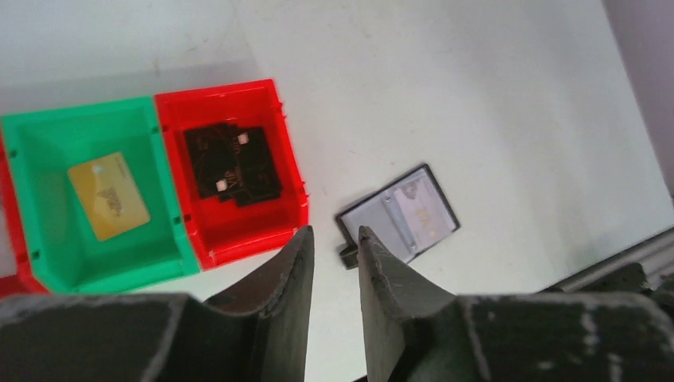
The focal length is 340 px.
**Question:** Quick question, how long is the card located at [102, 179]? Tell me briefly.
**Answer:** I'd guess 86 mm.

